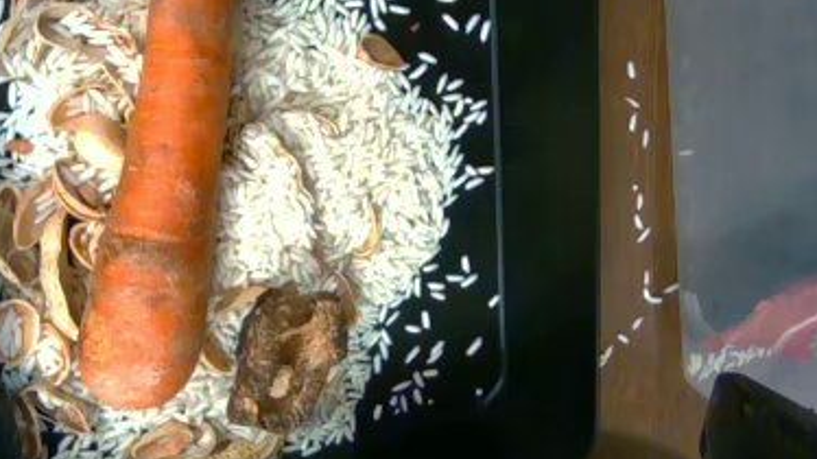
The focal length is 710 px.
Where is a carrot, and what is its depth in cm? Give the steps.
Position in the image: (167, 165)
Edges: (126, 150), (222, 169)
Span in the image = sqrt((222 - 126)^2 + (169 - 150)^2) = 98 px
Actual span: about 2.4 cm
Distance from the camera = focal length * actual span / span in the image = 710 * 2.4 / 98 = 17.4 cm
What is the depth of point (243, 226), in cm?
19.8
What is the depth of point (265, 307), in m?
0.201
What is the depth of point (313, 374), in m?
0.206
